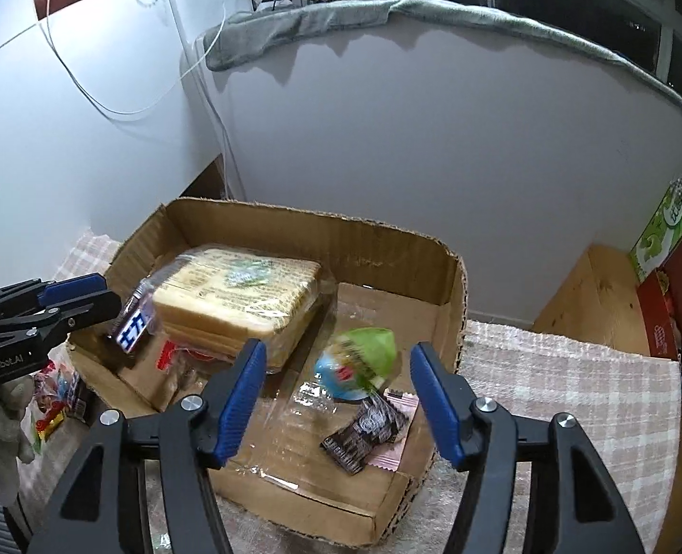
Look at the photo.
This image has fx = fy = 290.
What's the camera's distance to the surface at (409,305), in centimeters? 20.5
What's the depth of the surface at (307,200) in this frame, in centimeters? 72.3
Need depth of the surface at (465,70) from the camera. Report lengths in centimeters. 36.3
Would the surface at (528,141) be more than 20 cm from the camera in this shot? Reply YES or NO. YES
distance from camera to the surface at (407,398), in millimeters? 166
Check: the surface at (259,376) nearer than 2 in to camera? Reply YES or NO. NO
